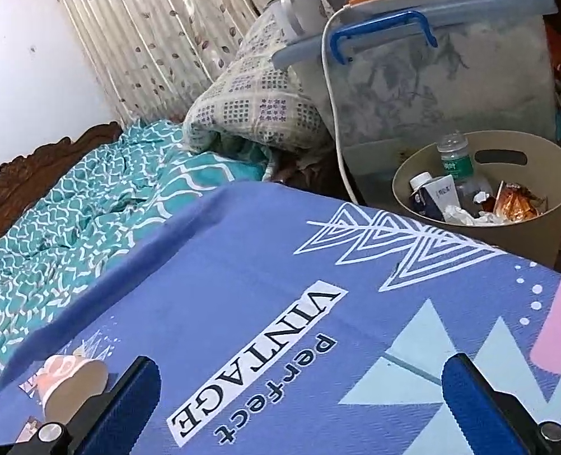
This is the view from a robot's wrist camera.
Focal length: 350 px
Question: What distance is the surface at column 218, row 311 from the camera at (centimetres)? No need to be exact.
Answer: That's 34 centimetres.

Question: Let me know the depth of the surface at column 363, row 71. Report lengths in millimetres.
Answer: I'd estimate 487 millimetres.

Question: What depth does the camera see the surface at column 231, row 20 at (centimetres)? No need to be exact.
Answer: 133 centimetres or so.

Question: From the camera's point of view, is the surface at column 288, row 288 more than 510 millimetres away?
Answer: no

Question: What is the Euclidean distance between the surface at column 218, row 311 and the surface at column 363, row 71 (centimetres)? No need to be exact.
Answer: About 41 centimetres apart.

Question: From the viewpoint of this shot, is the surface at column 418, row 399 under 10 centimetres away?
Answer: no

